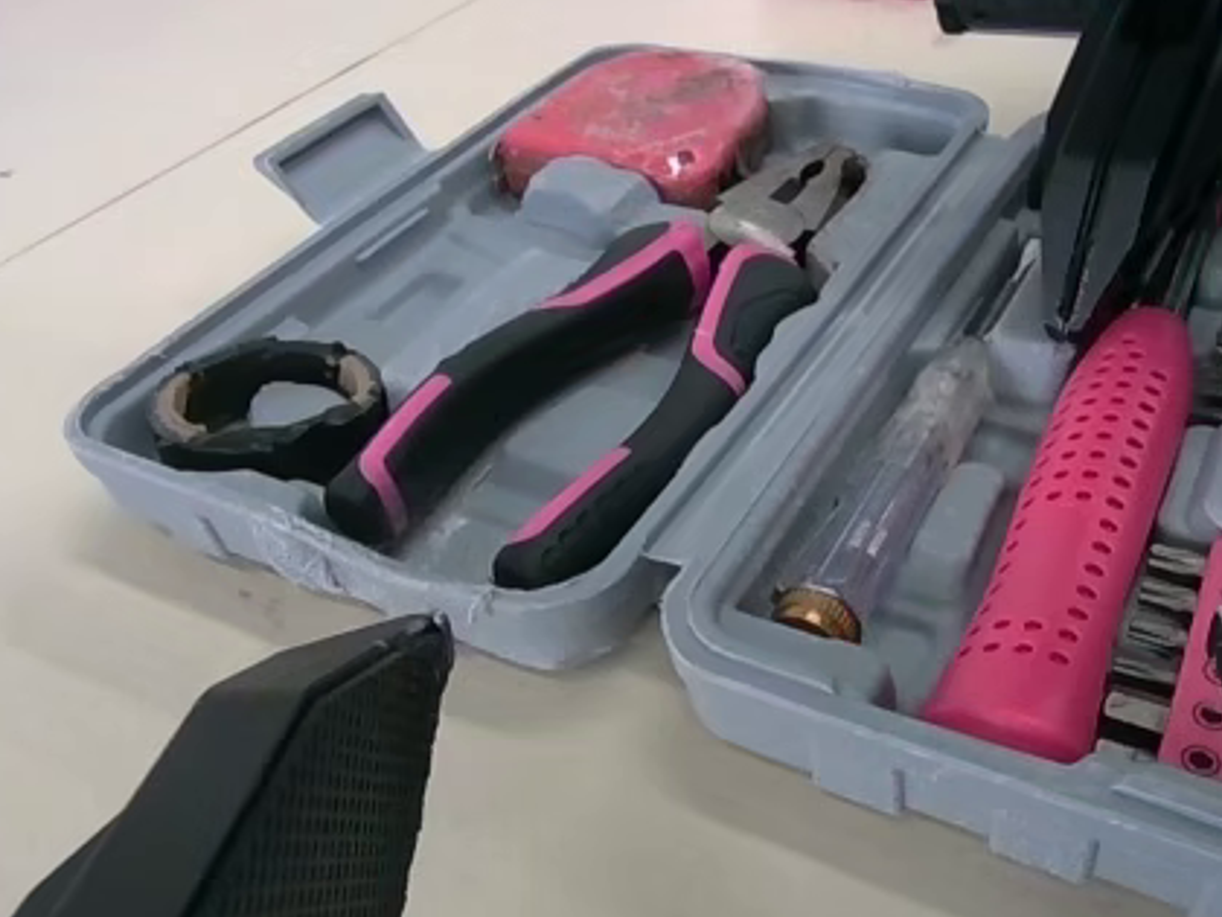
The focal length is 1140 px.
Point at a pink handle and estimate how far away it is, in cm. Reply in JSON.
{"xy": [1025, 682], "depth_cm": 14.9}
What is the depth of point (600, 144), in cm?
28.1
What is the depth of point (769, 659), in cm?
15.7
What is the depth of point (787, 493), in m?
0.18
